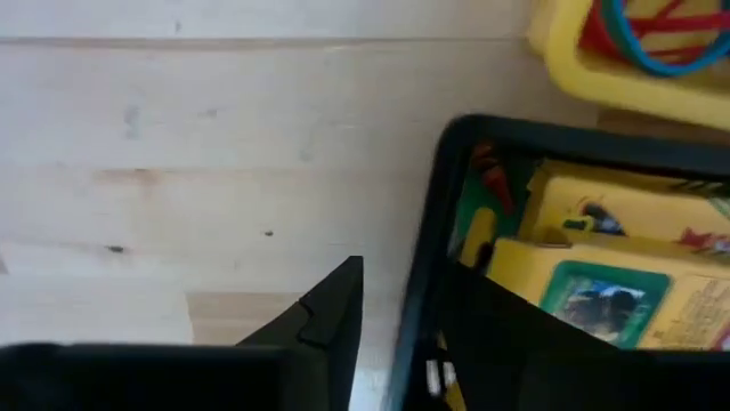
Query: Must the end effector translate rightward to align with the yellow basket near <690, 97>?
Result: yep
